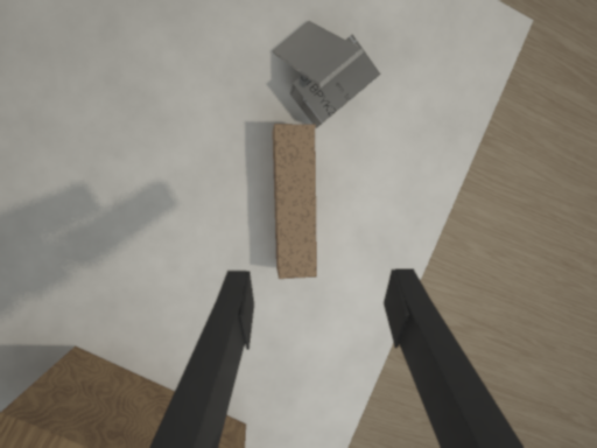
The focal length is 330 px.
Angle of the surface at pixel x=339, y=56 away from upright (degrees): 48
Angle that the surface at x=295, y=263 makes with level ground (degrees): 0
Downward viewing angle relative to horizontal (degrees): 80
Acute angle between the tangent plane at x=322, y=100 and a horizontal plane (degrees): 0
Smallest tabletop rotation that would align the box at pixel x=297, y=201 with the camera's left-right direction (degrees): 89
